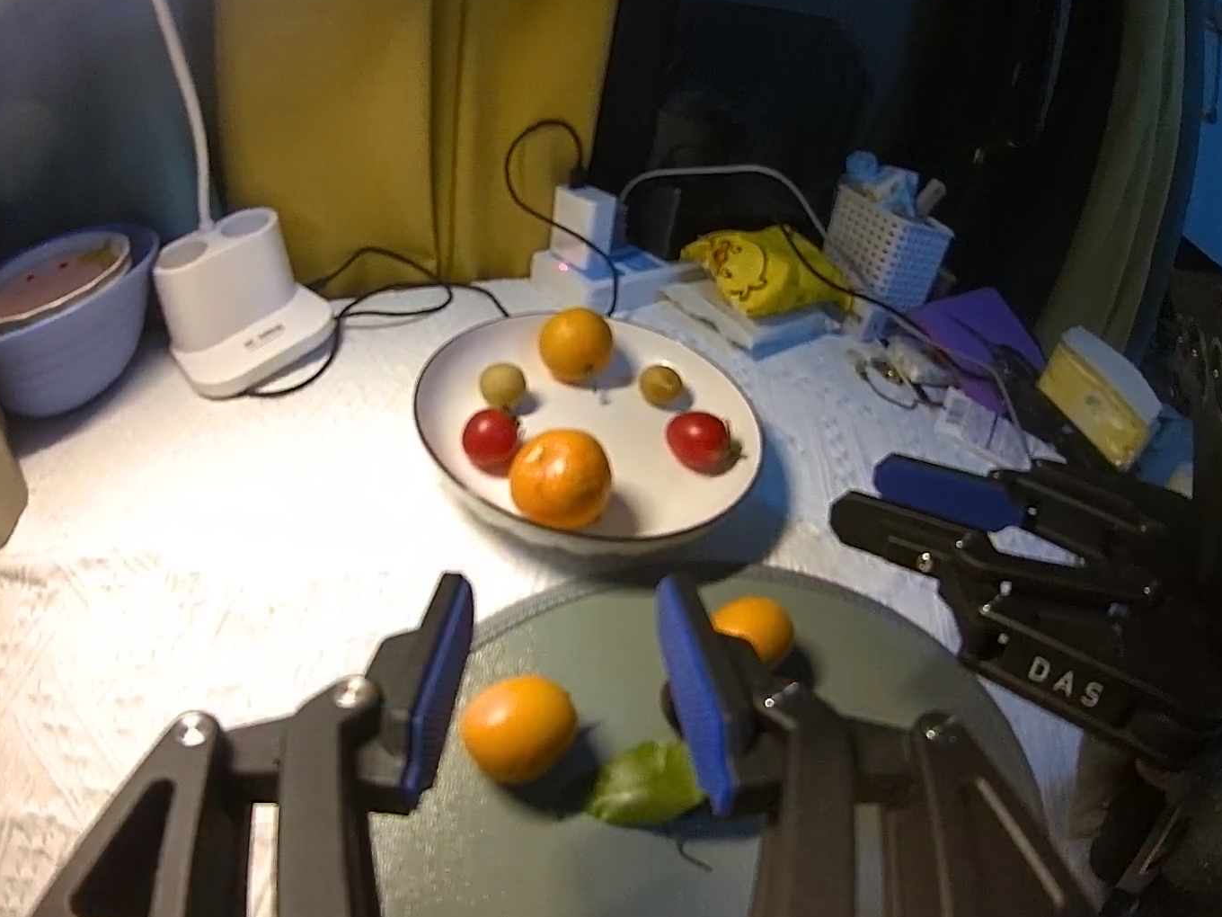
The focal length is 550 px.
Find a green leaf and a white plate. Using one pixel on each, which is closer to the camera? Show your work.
Green leaf: at (648, 784), depth ≈ 15.3 cm
White plate: at (663, 503), depth ≈ 26.3 cm
Comparison: 15.3 < 26.3
Answer: green leaf
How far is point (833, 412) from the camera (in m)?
0.351
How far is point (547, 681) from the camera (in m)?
0.165
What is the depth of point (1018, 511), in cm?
13.9
